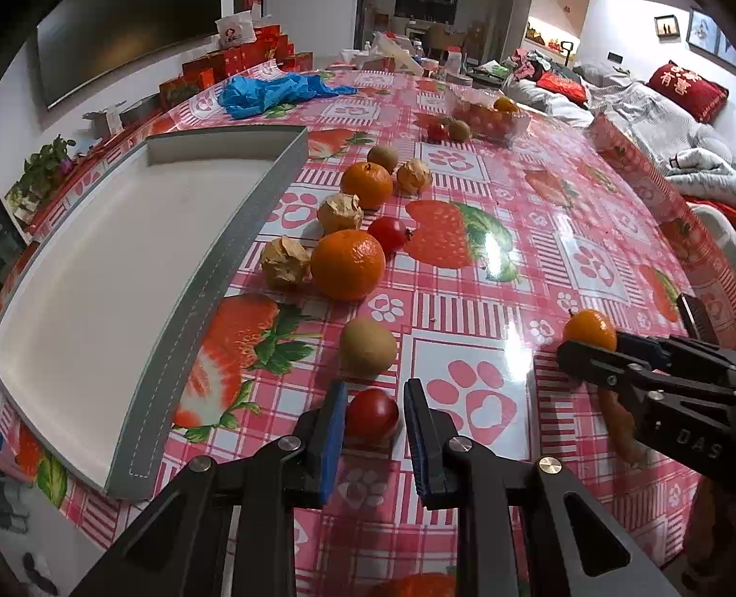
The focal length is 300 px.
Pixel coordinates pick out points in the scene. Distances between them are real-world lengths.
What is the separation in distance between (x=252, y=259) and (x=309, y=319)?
0.060 m

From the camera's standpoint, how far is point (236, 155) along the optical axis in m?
0.249

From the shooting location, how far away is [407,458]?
4.54 inches

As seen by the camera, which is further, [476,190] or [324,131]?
[324,131]

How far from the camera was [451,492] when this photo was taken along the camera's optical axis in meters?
0.062

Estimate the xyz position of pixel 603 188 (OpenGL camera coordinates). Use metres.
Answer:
(0.346, 0.169, -0.314)

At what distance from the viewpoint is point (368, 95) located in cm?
41.3

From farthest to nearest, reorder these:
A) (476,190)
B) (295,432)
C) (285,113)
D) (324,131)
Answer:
1. (285,113)
2. (324,131)
3. (476,190)
4. (295,432)

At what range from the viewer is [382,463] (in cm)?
11.3

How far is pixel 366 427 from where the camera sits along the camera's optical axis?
0.111 metres

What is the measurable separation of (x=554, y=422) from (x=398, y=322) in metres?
0.103

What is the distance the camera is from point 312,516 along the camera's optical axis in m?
0.097

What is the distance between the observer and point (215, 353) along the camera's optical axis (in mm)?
139

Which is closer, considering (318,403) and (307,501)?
(307,501)

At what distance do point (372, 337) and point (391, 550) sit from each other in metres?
0.095

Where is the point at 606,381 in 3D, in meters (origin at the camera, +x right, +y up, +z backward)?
(0.112, -0.038, -0.101)

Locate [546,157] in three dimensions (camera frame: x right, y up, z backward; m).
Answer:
(0.254, 0.207, -0.335)

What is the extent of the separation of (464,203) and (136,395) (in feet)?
0.829

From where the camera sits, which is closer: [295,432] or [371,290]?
[295,432]

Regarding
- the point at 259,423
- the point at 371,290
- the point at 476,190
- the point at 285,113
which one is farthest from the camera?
the point at 285,113

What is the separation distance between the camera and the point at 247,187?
0.721 feet

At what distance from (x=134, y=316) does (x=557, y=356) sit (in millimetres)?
249

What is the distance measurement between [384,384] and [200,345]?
0.098 m
